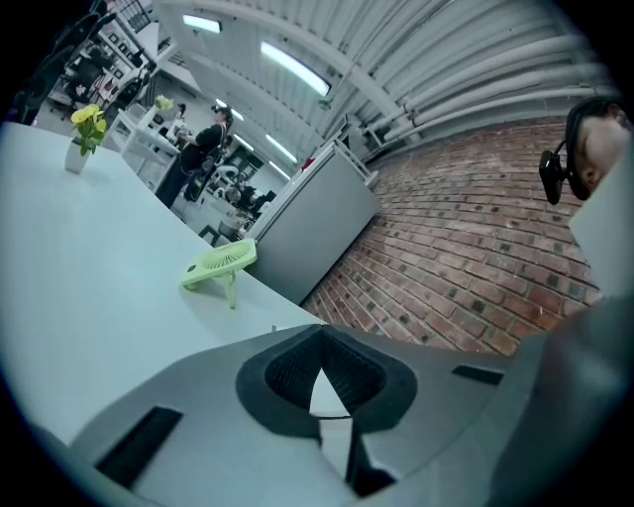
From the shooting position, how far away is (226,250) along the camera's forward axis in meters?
0.322

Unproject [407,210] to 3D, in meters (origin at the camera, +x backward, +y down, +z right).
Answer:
(-0.887, -0.269, 0.579)

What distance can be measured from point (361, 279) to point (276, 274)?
1.749ft

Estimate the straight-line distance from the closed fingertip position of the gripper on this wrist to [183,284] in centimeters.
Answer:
29.6

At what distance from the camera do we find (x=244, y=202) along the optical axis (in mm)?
4595

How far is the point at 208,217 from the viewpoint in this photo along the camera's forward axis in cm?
260.4

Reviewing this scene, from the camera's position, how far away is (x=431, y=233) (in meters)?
0.644

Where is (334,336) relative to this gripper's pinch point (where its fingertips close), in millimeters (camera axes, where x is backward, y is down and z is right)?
(18, 3, 2)

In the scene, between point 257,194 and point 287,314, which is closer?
point 287,314

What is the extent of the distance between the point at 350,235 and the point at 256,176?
4.813 m

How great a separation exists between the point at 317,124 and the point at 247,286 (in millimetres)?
3530

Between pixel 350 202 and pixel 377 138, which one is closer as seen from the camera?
pixel 350 202

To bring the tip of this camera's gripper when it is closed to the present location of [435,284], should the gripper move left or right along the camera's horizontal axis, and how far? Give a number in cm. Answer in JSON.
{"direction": "right", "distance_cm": 44.6}

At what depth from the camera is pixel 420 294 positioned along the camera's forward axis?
0.524 m

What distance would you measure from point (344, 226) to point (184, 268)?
0.891 metres

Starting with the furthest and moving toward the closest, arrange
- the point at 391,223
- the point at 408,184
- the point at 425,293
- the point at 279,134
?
1. the point at 279,134
2. the point at 408,184
3. the point at 391,223
4. the point at 425,293

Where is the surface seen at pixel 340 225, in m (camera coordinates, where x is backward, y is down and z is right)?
(-0.988, -0.174, 0.139)

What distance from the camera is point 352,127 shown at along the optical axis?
185.3cm

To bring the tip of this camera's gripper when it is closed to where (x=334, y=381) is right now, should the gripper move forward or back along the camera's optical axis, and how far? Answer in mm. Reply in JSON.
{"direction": "back", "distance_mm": 20}

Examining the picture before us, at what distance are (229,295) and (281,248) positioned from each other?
2.101ft

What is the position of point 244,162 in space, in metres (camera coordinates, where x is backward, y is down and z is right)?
(-4.280, -2.955, -2.510)

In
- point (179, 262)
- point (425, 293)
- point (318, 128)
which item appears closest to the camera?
point (179, 262)

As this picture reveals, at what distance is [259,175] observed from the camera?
4.506 m

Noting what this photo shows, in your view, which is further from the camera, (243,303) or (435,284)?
(435,284)

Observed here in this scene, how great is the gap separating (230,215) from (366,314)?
2749 mm

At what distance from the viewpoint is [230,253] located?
0.998 feet

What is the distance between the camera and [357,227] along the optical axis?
1.027 meters
